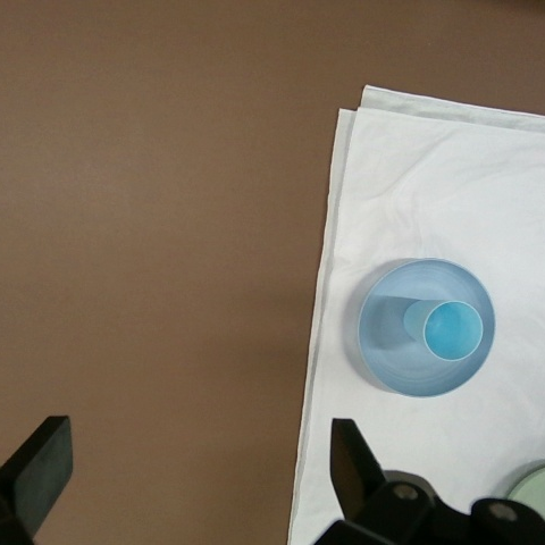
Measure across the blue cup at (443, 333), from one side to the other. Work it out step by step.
Actual span ≈ 7.8 cm
Edges: (443, 301), (443, 359)
Span in pixels = 359 - 301 = 58 px
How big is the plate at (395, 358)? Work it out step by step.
Actual span ≈ 19.5 cm
Edges: (426, 259), (426, 395)
Span in pixels = 395 - 259 = 136 px
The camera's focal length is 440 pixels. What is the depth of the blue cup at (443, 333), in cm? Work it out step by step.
Distance from the camera = focal length * actual span / span in pixels = 440 * 7.8 / 58 = 59.2 cm
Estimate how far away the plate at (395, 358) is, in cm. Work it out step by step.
Distance from the camera = focal length * actual span / span in pixels = 440 * 19.5 / 136 = 63.1 cm
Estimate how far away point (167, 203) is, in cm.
60.8
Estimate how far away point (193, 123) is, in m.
0.60
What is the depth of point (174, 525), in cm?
65.2
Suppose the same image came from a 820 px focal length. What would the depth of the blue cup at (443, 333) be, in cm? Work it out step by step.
Distance from the camera = focal length * actual span / span in pixels = 820 * 7.8 / 58 = 110.3 cm
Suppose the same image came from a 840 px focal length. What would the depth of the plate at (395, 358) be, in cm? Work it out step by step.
Distance from the camera = focal length * actual span / span in pixels = 840 * 19.5 / 136 = 120.4 cm
